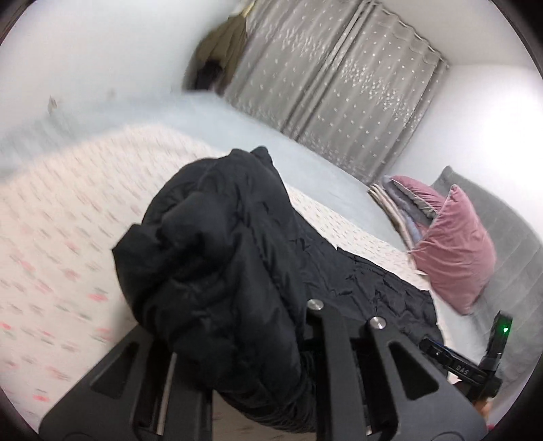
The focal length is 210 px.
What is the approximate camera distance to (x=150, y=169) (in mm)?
396

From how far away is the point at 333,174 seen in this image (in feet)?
3.717

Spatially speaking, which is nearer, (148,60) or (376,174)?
(148,60)

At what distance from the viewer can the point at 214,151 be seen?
0.620 meters

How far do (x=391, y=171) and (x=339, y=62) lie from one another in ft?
4.412

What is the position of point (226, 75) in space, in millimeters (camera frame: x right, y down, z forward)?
(-398, -1469, 1749)

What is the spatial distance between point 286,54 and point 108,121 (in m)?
2.012

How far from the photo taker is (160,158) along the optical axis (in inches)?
17.33

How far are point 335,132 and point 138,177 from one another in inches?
85.74

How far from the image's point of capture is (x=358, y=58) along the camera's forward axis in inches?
60.53

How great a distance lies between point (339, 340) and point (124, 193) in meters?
0.379

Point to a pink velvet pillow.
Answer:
(455, 254)

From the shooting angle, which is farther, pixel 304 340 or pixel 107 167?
pixel 107 167

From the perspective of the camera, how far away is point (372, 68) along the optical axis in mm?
1567

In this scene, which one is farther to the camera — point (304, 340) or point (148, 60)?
point (148, 60)

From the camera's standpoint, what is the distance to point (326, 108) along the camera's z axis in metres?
1.941

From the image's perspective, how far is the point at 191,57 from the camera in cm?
142.8

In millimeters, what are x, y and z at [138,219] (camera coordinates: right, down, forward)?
(-200, 0, 290)
